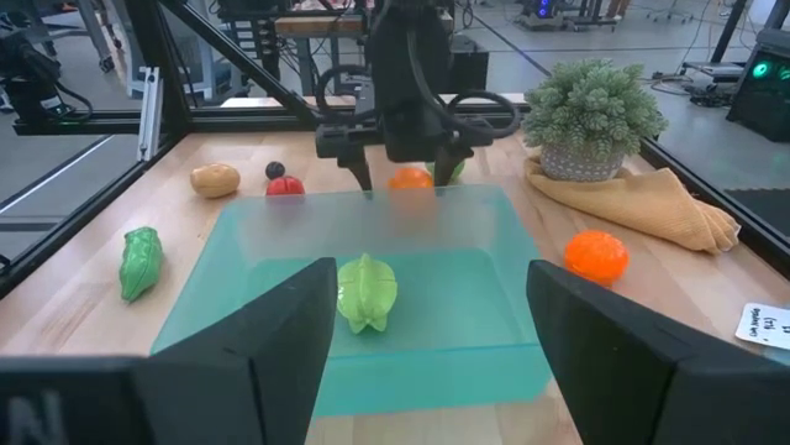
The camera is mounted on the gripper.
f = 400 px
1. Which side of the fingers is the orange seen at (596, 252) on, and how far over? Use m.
Right by 0.167 m
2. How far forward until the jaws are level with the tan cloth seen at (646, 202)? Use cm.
About 31.0 cm
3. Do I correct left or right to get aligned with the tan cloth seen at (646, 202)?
Right
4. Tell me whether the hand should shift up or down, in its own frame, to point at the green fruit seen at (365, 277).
Down
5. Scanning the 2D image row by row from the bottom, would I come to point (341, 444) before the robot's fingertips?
Yes
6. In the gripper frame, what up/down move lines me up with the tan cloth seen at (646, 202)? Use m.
Down by 0.076 m
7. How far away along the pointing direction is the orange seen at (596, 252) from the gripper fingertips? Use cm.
About 22.3 cm
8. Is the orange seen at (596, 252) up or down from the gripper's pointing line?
Down
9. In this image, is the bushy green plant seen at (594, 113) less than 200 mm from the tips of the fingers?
No
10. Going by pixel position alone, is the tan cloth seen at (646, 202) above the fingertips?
Yes
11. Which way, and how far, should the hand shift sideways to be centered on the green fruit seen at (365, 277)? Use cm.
Left by 3.3 cm
